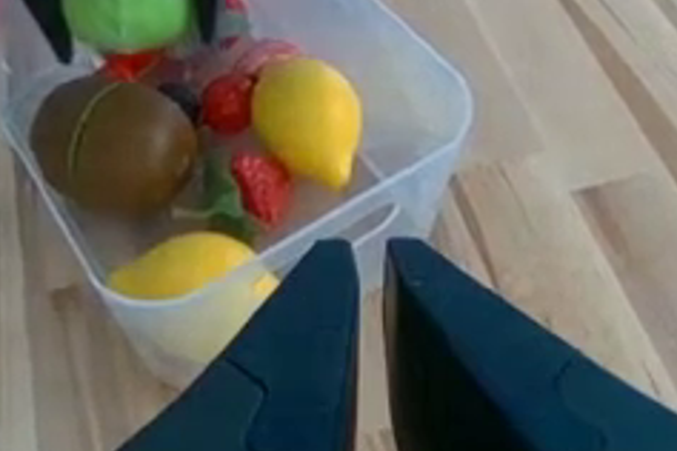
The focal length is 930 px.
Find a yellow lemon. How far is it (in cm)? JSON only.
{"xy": [307, 104], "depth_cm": 32.9}
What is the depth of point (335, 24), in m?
0.38
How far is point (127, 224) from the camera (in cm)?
38.2
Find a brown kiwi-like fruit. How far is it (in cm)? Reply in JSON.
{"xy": [109, 132], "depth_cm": 35.3}
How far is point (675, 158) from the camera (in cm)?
39.5
